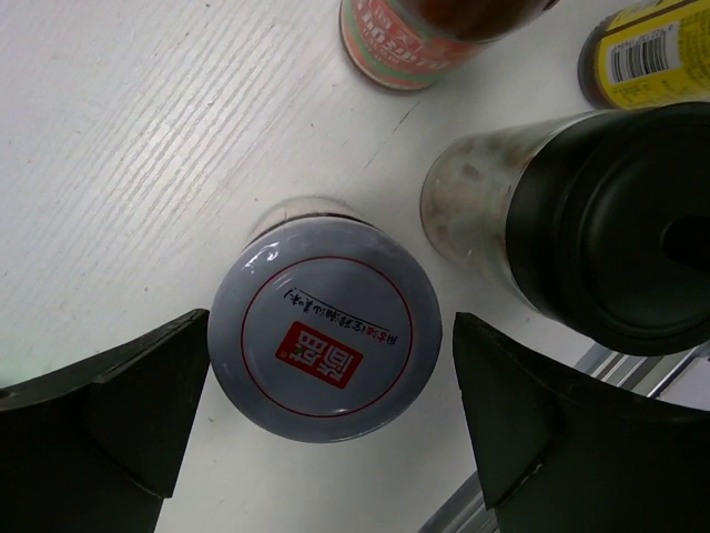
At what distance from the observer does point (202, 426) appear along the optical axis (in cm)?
21.6

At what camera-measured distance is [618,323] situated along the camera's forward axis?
0.341 feet

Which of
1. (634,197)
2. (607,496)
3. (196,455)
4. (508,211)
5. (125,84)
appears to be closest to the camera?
(607,496)

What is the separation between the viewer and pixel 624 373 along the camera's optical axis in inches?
9.40

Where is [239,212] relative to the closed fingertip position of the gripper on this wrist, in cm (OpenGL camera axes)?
(-4.3, 4.3, -4.6)

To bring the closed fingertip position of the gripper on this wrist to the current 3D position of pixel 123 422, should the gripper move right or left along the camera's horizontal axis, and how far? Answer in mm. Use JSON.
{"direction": "left", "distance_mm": 42}

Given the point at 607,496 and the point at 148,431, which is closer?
the point at 607,496

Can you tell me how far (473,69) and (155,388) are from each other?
180mm

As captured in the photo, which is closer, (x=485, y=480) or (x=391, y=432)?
(x=485, y=480)

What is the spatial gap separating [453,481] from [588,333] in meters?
0.167

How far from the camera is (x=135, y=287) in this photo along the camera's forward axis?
0.646ft

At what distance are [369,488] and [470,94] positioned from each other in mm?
206

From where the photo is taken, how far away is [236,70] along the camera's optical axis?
18.2 cm

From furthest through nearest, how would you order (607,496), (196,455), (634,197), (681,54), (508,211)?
1. (196,455)
2. (681,54)
3. (508,211)
4. (634,197)
5. (607,496)

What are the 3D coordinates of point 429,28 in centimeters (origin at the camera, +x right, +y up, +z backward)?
(2.1, 6.1, -10.9)

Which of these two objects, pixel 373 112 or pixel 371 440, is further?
pixel 371 440

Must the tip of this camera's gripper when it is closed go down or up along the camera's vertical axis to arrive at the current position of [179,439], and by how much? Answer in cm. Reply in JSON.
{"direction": "down", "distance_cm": 3.1}

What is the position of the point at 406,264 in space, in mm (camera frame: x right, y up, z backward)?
(15, 2, -110)

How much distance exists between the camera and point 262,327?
0.108m

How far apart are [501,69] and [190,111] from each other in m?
0.139

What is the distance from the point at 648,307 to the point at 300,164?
0.141 meters

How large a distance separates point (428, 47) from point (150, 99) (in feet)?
0.397

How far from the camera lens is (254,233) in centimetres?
19.7

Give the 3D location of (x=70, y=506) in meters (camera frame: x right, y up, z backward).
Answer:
(-0.049, -0.042, -0.076)

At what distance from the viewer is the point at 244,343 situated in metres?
0.109

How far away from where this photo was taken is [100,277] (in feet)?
0.636

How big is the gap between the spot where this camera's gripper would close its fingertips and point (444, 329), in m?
0.091
